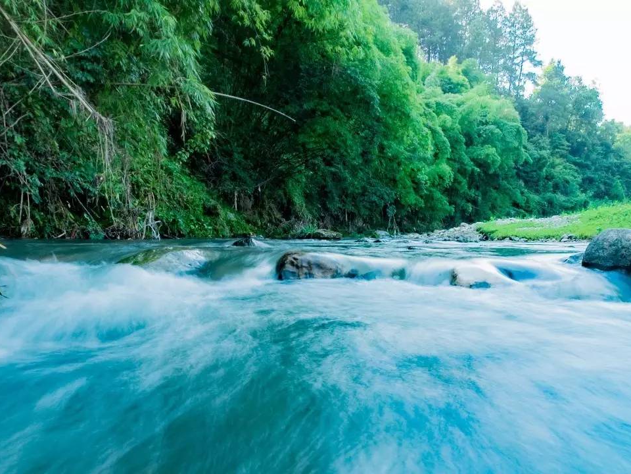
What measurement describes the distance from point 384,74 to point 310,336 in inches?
470

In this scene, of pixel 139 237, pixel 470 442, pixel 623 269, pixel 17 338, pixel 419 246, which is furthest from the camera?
pixel 419 246

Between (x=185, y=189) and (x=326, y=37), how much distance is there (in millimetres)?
5579

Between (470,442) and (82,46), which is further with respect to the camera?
(82,46)

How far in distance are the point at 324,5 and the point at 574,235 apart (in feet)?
31.8

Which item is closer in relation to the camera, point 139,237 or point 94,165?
point 94,165

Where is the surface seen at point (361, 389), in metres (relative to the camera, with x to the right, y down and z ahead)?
(0.24, 0.79, 2.03)

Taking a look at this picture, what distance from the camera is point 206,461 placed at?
1430 mm

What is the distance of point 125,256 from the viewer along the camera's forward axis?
5.57 meters

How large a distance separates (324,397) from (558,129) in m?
50.6

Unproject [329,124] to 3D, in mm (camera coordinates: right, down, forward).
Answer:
(457, -3578, 12470)

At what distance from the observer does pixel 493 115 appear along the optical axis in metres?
27.9

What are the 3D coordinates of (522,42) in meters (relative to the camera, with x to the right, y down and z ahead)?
(26.28, -24.59, 48.98)

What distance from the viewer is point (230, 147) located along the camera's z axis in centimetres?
1306

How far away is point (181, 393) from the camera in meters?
2.01

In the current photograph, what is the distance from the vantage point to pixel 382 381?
2120 millimetres

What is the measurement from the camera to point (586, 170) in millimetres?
42411

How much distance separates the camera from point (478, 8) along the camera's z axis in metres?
49.5

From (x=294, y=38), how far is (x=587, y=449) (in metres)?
11.3

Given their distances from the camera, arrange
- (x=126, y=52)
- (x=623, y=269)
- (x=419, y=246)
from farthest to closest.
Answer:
(x=419, y=246) > (x=126, y=52) > (x=623, y=269)

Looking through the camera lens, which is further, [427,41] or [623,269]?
[427,41]

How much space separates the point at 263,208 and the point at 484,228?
894 cm

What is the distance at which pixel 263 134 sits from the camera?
13647mm
